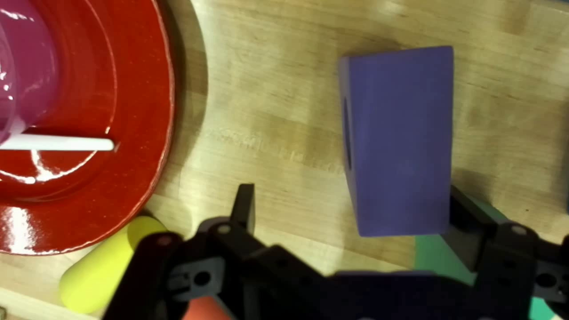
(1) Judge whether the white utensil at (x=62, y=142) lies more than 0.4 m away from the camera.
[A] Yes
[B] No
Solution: B
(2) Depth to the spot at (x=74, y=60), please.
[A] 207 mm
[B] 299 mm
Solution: A
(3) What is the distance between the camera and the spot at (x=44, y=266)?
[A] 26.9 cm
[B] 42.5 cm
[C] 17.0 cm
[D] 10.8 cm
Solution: A
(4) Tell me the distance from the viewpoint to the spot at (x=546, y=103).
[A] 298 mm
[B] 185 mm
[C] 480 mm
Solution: B
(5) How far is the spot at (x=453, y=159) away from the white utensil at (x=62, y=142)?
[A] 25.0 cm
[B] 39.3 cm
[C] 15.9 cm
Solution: A
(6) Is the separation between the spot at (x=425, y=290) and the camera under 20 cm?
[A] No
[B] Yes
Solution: B
